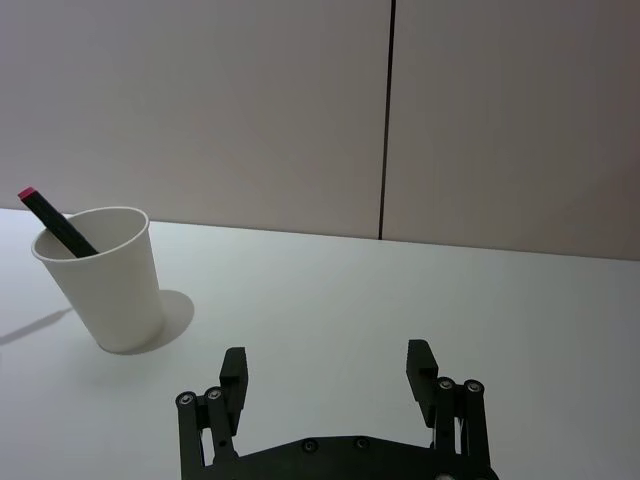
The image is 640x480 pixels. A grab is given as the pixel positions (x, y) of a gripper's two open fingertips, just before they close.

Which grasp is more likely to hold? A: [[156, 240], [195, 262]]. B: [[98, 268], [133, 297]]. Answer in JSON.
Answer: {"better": "B", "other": "finger_hits_object"}

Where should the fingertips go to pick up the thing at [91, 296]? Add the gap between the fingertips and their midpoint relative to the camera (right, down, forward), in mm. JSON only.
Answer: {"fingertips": [[21, 229], [129, 198]], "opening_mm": 88, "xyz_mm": [-212, -24, 347]}

